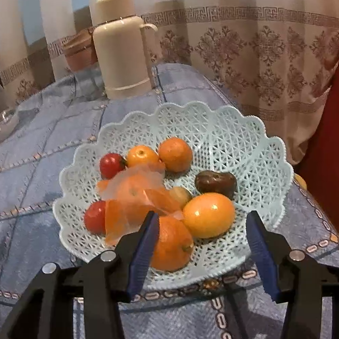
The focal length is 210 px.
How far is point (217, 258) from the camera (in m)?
0.140
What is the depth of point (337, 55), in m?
0.727
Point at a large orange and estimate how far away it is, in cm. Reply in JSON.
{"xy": [171, 243], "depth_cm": 12.7}
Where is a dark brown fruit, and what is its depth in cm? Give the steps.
Location: (215, 183)
Opposite edges: (195, 179), (236, 187)
Apparent span = √((236 - 195)² + (187 - 179)²) = 42 px
Real span ≈ 3.9 cm
Depth = focal length · real span / apparent span = 210 · 3.9 / 42 = 19.5 cm
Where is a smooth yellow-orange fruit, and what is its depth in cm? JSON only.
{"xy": [208, 215], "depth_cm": 15.7}
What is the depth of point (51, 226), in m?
0.193
